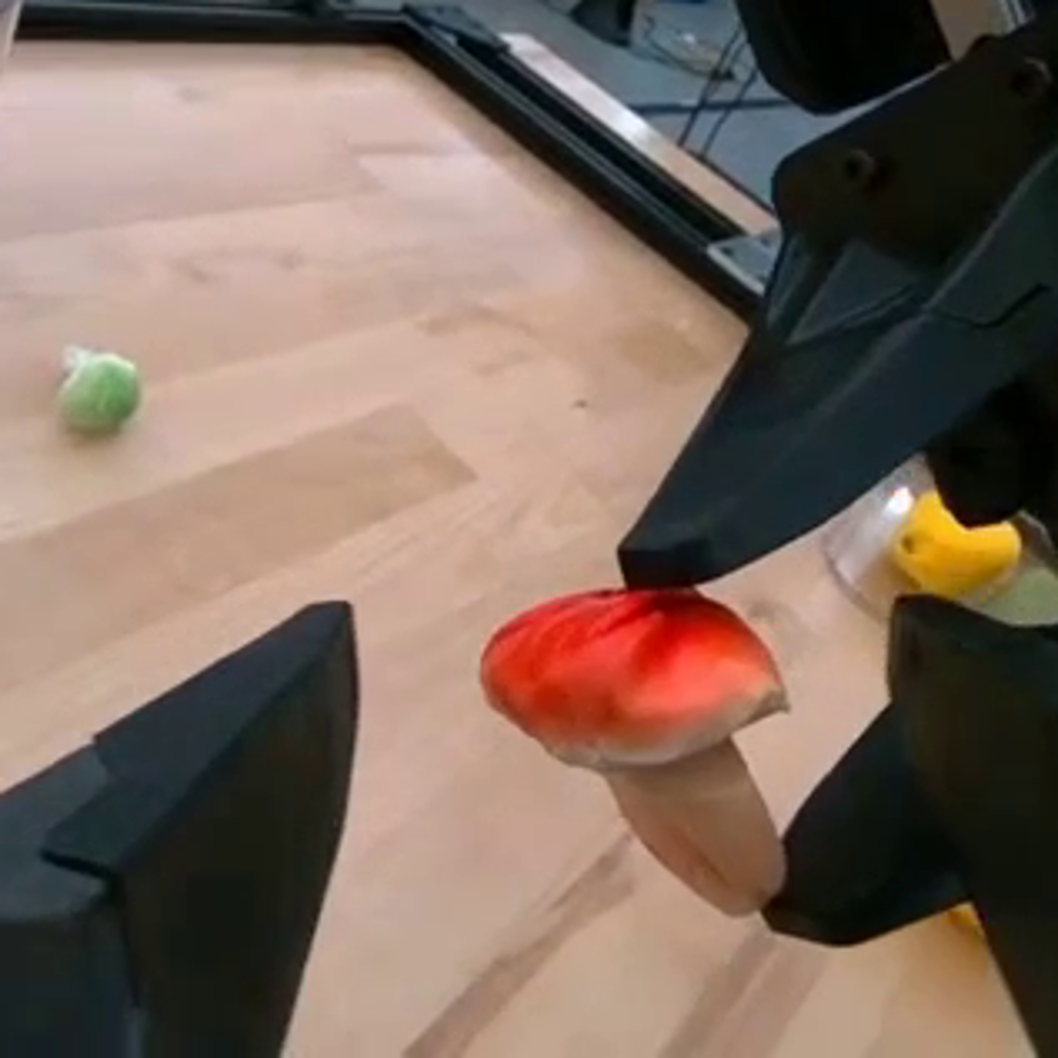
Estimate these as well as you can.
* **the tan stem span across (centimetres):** 1.1
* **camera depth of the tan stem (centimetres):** 9.4
